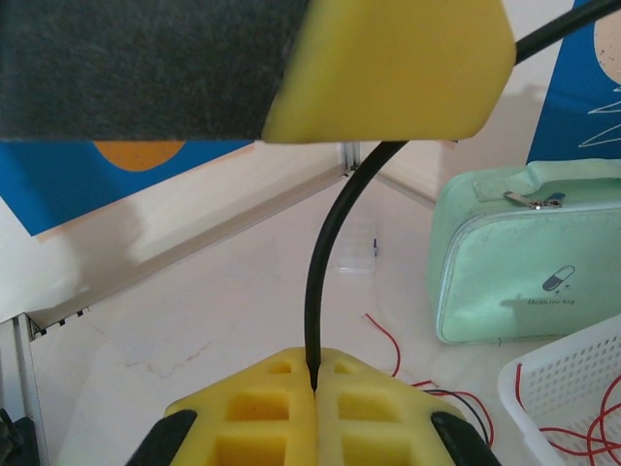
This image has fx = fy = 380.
Query: Give me the range from the camera to the surface at column 553, row 116. Report lengths in inches. No need to be exact. Tell me briefly.
Result: The surface at column 553, row 116 appears at a camera distance of 21in.
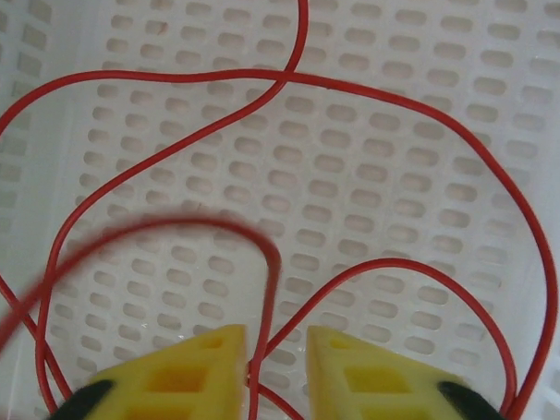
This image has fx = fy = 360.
Query: Give me the range from the camera to the surface at column 441, row 360. Report lengths in inches. No need to be exact. Tell me briefly.
Result: The surface at column 441, row 360 appears at a camera distance of 5in.
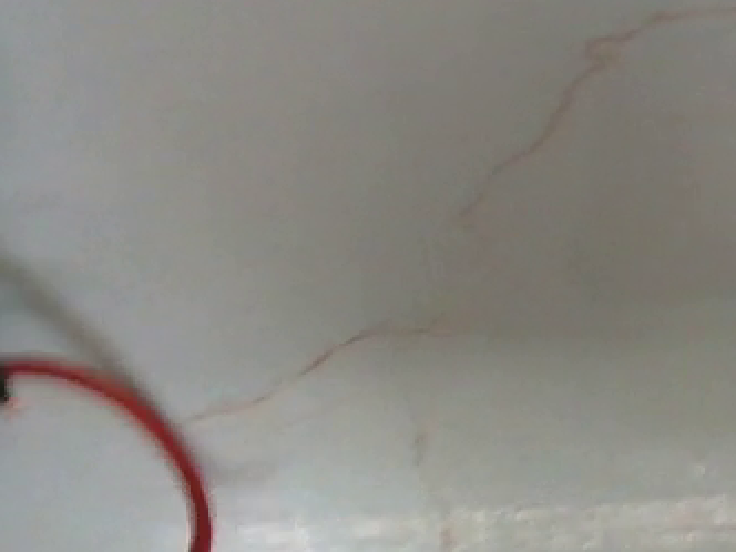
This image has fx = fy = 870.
Query: Give me the range from the camera to the surface at column 528, row 156. Report lengths in inches. No need to be exact. Tell me briefly.
Result: The surface at column 528, row 156 appears at a camera distance of 5in.
